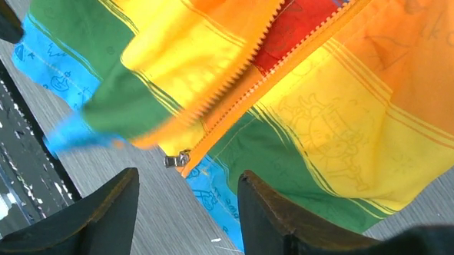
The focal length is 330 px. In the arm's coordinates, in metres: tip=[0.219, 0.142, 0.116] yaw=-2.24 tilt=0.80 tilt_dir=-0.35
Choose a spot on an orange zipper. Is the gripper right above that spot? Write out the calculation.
Orange zipper: at (216, 131)
Going straight down, the gripper lands at: (224, 148)
Gap right in the picture ~ -0.006 m
Gap up in the picture ~ 0.011 m
Picture right, in the arm's axes = (cos(yaw), sin(yaw)) = (cos(-2.24), sin(-2.24)) = (-0.620, -0.784)
Picture up, in the arm's axes = (-sin(yaw), cos(yaw)) = (0.784, -0.620)
Move = gap right * picture right + gap up * picture up = -0.006 * (-0.620, -0.784) + 0.011 * (0.784, -0.620) = (0.012, -0.002) m
Target = tip + move = (0.219, 0.142) + (0.012, -0.002) = (0.231, 0.140) m
Length of the move = sqrt(0.012**2 + (-0.002)**2) = 0.012 m
Lined up (within 0.02 m)? 0.012 < 0.02, so yes
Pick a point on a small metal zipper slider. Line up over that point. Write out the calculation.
Small metal zipper slider: at (175, 162)
Going straight down, the gripper lands at: (224, 148)
Gap right in the picture ~ -0.045 m
Gap up in the picture ~ -0.016 m
Picture right, in the arm's axes = (cos(yaw), sin(yaw)) = (cos(-2.24), sin(-2.24)) = (-0.620, -0.784)
Picture up, in the arm's axes = (-sin(yaw), cos(yaw)) = (0.784, -0.620)
Move = gap right * picture right + gap up * picture up = -0.045 * (-0.620, -0.784) + (-0.016) * (0.784, -0.620) = (0.015, 0.045) m
Target = tip + move = (0.219, 0.142) + (0.015, 0.045) = (0.234, 0.187) m
Length of the move = sqrt(0.015**2 + 0.045**2) = 0.047 m
Lined up before the move (within 0.02 m)? 0.047 >= 0.02, so no
